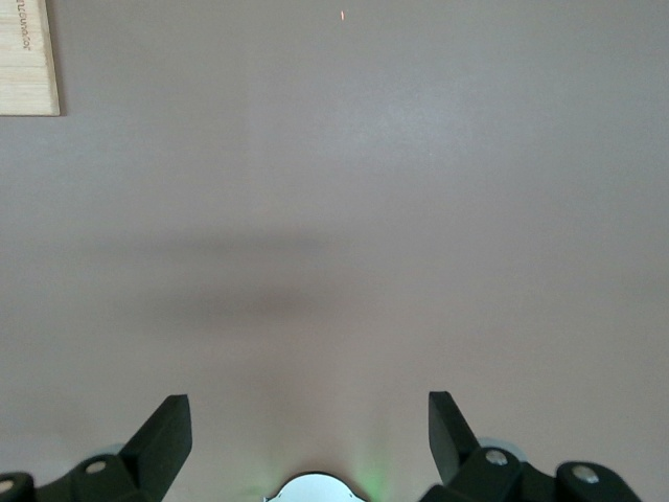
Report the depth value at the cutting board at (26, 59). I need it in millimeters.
555 millimeters

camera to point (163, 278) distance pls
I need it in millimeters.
642 millimeters

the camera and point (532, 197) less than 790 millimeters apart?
yep

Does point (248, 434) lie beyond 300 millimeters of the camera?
yep

